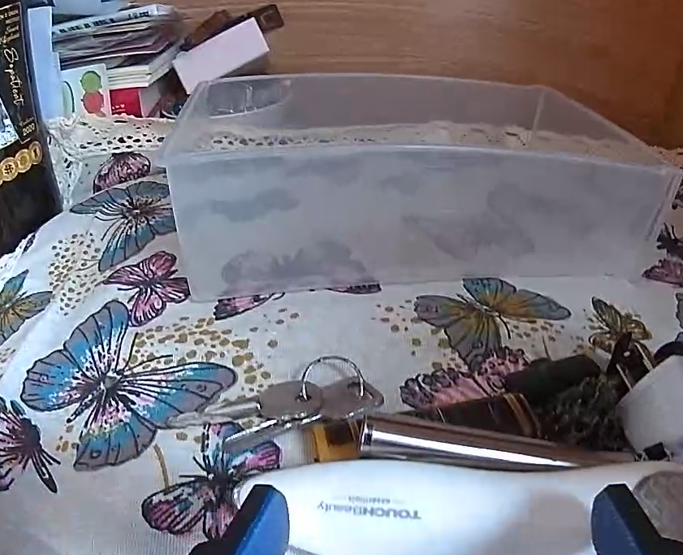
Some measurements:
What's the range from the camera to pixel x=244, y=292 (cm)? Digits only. 23.3
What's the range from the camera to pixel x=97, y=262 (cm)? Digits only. 26.6
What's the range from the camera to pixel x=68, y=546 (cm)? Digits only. 12.8
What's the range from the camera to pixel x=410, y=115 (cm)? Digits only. 37.7
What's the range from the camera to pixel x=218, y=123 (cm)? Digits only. 34.3
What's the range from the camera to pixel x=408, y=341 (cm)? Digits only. 20.9
